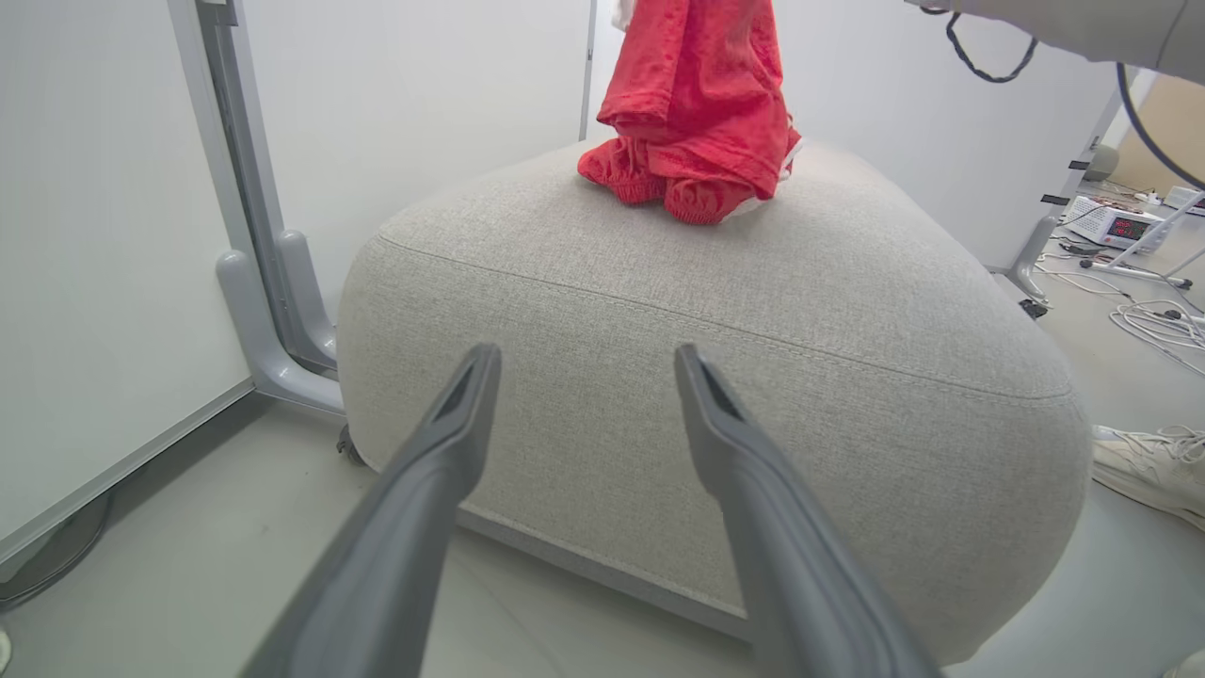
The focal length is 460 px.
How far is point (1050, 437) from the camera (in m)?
0.245
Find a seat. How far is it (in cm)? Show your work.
Position in the image: (847, 312)
Endpoints: (379, 229), (1082, 512)
Size in pixels = sqrt((1082 - 379)^2 + (512 - 229)^2) = 758 px
Physical size ≈ 51.2 cm
Distance = focal length * physical size / size in pixels = 460 * 51.2 / 758 = 31.1 cm
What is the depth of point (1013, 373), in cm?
25.8
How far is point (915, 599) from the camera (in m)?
0.279
